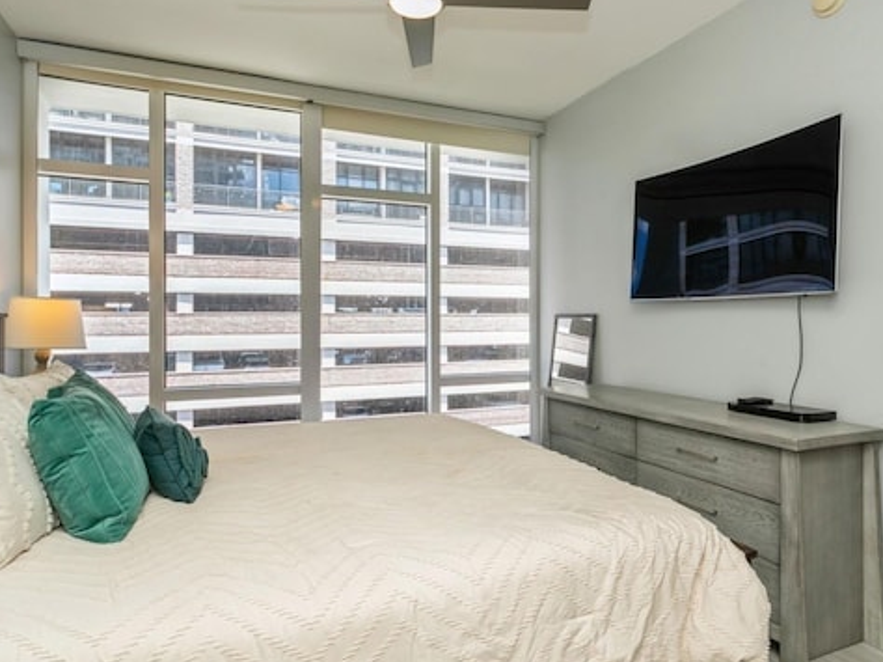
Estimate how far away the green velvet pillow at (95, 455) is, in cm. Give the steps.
Edge pixels: (62, 385), (117, 542)
Physical span ≈ 39.4 cm
Span in pixels = √((117 − 62)² + (542 − 385)²) = 166 px
Focal length ≈ 590 px
Distance from the camera = focal length × physical span / span in pixels = 590 × 39.4 / 166 = 140.0 cm
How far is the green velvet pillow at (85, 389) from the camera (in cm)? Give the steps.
Edge pixels: (49, 390), (135, 428)
Physical span ≈ 29.9 cm
Span in pixels = √((135 − 49)² + (428 − 390)²) = 94 px
Distance from the camera = focal length × physical span / span in pixels = 590 × 29.9 / 94 = 187.7 cm
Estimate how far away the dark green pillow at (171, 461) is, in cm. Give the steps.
Edge pixels: (150, 407), (184, 504)
Physical span ≈ 30.0 cm
Span in pixels = √((184 − 150)² + (504 − 407)²) = 103 px
Distance from the camera = focal length × physical span / span in pixels = 590 × 30.0 / 103 = 171.8 cm
